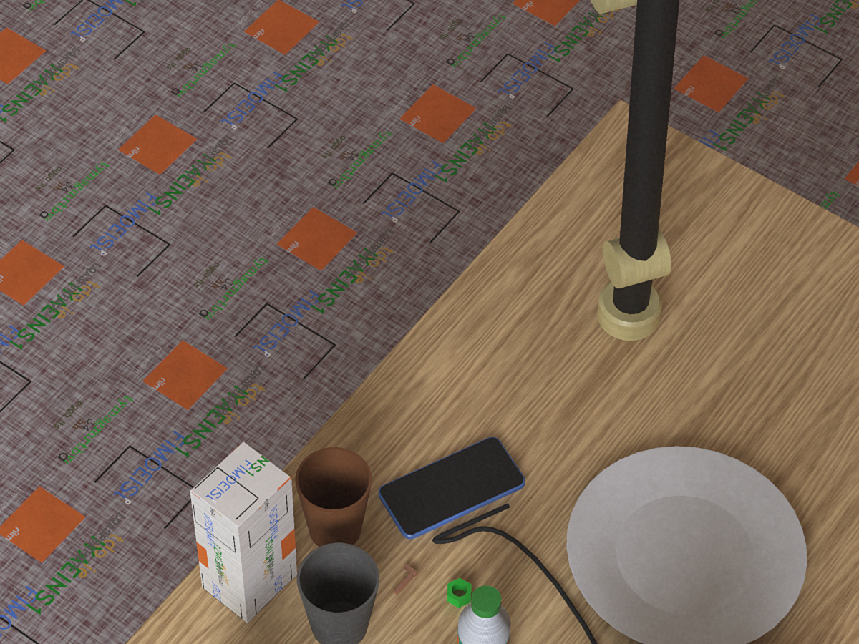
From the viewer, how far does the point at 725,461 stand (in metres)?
2.571

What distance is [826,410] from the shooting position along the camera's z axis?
103.82 inches

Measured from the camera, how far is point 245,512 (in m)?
2.312

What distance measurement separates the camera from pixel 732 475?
2565 mm

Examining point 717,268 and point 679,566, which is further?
point 717,268

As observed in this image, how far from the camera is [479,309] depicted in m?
2.714

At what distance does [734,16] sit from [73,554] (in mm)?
1494

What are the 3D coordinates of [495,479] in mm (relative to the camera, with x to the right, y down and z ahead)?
(74, 176, 2564)

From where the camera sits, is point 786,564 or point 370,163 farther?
point 370,163

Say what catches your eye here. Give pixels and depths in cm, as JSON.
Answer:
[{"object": "cup", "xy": [333, 494], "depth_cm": 252.8}]

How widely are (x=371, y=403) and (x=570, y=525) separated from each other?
0.922 feet

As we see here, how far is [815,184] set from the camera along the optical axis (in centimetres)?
374.0

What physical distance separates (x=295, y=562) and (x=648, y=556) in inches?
15.14

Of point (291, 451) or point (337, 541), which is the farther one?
point (291, 451)

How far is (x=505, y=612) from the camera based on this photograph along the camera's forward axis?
7.653ft

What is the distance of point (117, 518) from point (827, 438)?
3.851 feet

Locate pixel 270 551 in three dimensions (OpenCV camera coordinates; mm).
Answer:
(-165, 239, 2403)

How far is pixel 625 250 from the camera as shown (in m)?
2.587
